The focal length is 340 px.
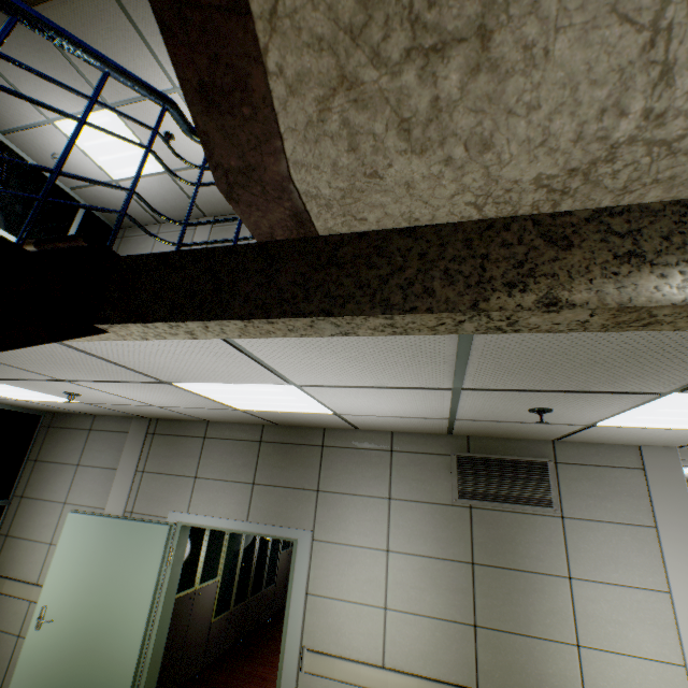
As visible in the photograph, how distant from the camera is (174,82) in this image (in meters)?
3.94

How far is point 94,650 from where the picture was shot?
3723 mm

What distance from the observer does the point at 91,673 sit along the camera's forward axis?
365cm

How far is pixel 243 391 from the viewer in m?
2.56

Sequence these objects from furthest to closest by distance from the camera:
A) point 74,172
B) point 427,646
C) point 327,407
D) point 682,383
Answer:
1. point 74,172
2. point 427,646
3. point 327,407
4. point 682,383

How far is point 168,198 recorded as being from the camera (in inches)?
224

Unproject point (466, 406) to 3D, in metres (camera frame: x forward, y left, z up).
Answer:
(2.37, -0.84, -0.43)

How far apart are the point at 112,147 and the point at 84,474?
458 centimetres

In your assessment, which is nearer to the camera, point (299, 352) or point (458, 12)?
point (458, 12)

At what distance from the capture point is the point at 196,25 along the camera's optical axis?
2.51ft

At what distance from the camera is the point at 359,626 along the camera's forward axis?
10.9 ft

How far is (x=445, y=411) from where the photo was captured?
257 cm

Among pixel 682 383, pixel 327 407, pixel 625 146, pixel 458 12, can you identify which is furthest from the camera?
pixel 327 407

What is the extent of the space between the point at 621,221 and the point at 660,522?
11.5 feet

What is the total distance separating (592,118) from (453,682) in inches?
163

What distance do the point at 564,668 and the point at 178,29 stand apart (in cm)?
457

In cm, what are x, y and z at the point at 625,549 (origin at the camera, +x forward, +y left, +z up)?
(304, -249, -182)

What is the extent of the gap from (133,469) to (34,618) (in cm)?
178

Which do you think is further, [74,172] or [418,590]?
[74,172]

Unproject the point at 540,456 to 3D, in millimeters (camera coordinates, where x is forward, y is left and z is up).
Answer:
(3471, -1979, -1133)

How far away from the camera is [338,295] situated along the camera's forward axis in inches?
40.7

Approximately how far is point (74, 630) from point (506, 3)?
5974mm

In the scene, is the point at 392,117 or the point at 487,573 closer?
the point at 392,117
